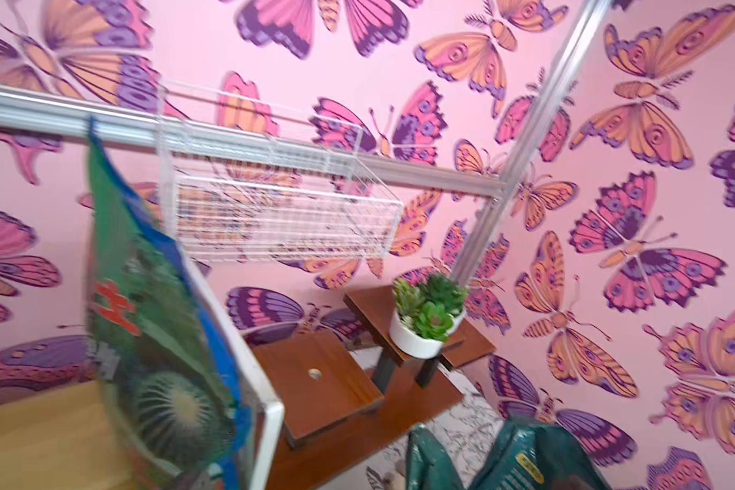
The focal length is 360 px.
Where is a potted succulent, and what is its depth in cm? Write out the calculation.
Location: (424, 319)
Edges: (424, 358), (430, 276)
Apparent span = √((430 - 424)² + (358 - 276)²) = 82 px
Real span ≈ 11.5 cm
Distance = focal length × real span / apparent span = 360 × 11.5 / 82 = 50.5 cm
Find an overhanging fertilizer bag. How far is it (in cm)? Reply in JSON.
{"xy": [165, 364], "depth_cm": 19.9}
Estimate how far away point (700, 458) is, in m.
0.575
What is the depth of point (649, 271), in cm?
61.2
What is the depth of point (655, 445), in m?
0.624
